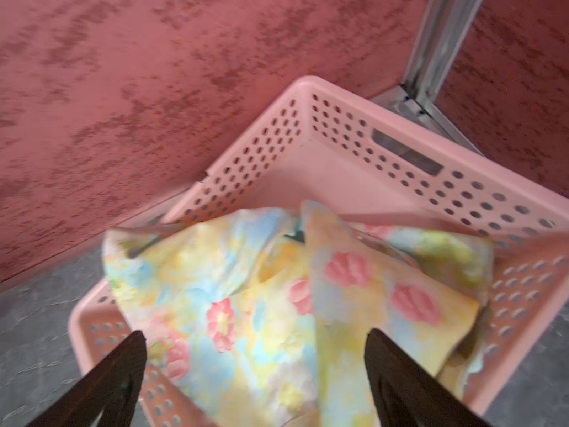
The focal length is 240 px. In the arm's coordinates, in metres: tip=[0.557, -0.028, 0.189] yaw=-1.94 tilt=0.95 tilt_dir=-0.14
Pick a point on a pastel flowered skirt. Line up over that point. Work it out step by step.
Pastel flowered skirt: at (248, 288)
Going straight down, the gripper lands at: (299, 339)
Error right in the image ≈ -0.041 m
Error up in the image ≈ 0.039 m
Image right, in the arm's axes = (cos(yaw), sin(yaw)) = (cos(-1.94), sin(-1.94)) = (-0.361, -0.933)
Image up, in the arm's axes = (-sin(yaw), cos(yaw)) = (0.933, -0.361)
Move = error right × image right + error up × image up = -0.041 × (-0.361, -0.933) + 0.039 × (0.933, -0.361) = (0.051, 0.024) m
Goal = tip + move = (0.557, -0.028) + (0.051, 0.024) = (0.608, -0.004) m
Distance to move = √(0.051² + 0.024²) = 0.056 m
Lined up before the move (within 0.02 m)? 0.056 ≥ 0.02, so no
